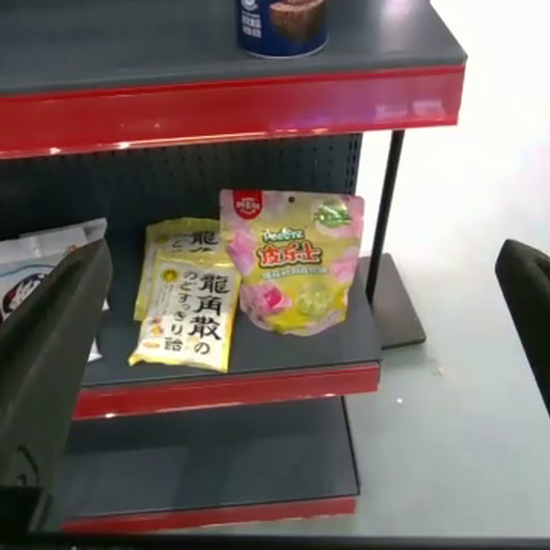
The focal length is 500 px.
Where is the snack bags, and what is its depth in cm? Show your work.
Location: (188, 298)
Opposite edges: (149, 304), (232, 316)
Apparent size = sqrt((232 - 149)^2 + (316 - 304)^2) = 84 px
True size: about 11.8 cm
Distance from the camera = focal length * true size / apparent size = 500 * 11.8 / 84 = 70.2 cm
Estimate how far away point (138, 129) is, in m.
0.339
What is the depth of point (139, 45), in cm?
36.5
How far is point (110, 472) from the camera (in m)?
0.994
